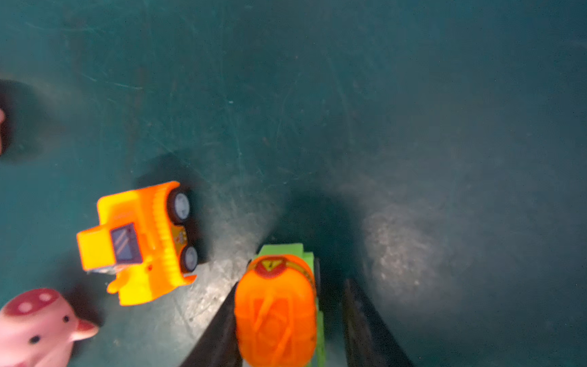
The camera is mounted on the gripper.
depth reading for the spot at (152,212) (cm):
9.0
Euclidean distance the spot at (227,347) to the spot at (257,228) (cm):
4.3
the spot at (390,3) vs the spot at (23,259) closest:
spot at (390,3)
